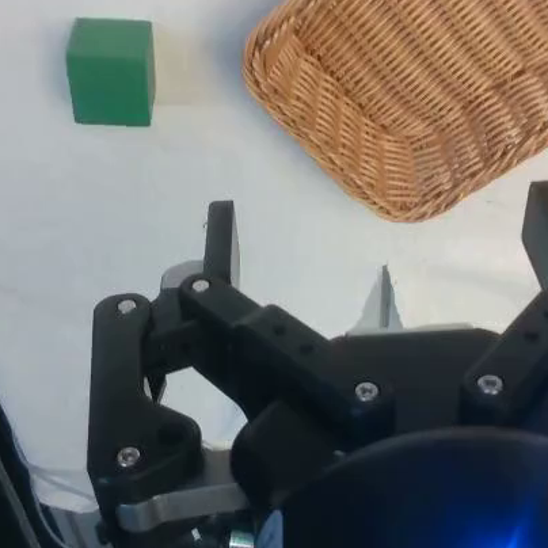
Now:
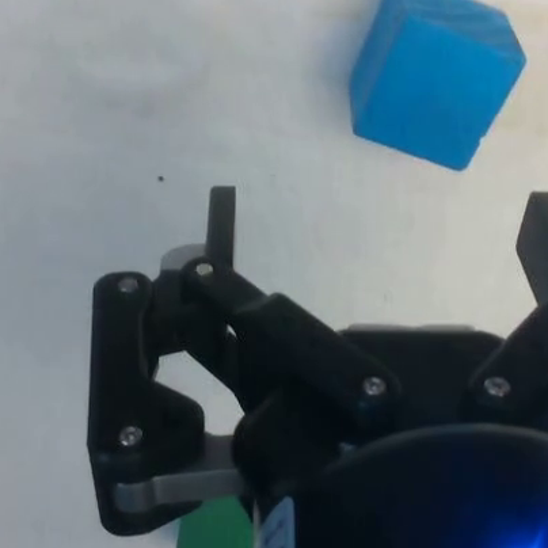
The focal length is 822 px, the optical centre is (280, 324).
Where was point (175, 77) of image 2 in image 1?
out of view
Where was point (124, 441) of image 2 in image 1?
moved
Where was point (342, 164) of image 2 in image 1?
out of view
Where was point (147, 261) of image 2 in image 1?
out of view
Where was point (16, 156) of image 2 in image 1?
out of view
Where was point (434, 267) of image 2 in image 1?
out of view
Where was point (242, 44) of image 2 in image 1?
out of view
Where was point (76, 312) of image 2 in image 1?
out of view
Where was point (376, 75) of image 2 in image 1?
out of view
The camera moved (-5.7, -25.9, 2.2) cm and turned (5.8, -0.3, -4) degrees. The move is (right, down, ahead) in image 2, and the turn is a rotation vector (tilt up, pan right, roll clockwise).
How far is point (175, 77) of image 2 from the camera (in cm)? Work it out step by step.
Same point in image 1: out of view, so can't triangulate
Depth ≈ 36.1 cm
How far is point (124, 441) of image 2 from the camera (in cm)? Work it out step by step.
Same point in image 1: it moved, so can't triangulate
Depth ≈ 14.2 cm
